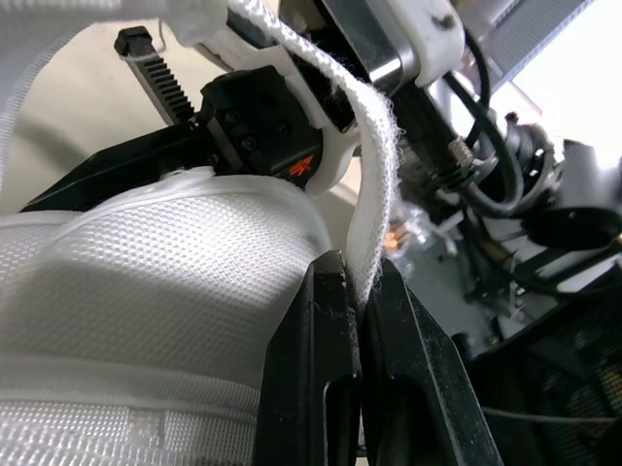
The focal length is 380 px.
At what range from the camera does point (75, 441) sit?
0.066 metres

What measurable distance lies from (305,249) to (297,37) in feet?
0.176

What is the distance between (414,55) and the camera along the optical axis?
0.090 metres

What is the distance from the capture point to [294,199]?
0.113 meters

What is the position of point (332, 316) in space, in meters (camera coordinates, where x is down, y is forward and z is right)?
(0.015, 0.067, 0.004)

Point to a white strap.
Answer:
(373, 193)

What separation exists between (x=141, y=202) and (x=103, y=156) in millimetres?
37

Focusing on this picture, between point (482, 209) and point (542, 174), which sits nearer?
point (482, 209)

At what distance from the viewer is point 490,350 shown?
54.8 cm

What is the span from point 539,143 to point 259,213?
8.42 inches

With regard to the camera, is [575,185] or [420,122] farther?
[575,185]

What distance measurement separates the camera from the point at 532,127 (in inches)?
9.46

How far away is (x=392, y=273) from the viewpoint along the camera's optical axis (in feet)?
0.266

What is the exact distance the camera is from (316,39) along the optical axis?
0.097m

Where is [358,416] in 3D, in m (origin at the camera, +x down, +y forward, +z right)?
(0.029, 0.061, 0.007)

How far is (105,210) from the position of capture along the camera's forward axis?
0.079 metres

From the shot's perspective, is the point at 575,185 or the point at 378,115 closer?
the point at 378,115
